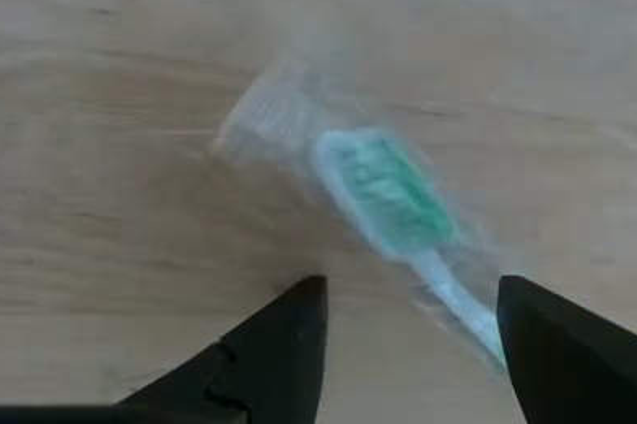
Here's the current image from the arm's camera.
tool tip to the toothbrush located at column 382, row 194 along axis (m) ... 0.005
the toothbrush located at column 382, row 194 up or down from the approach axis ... up
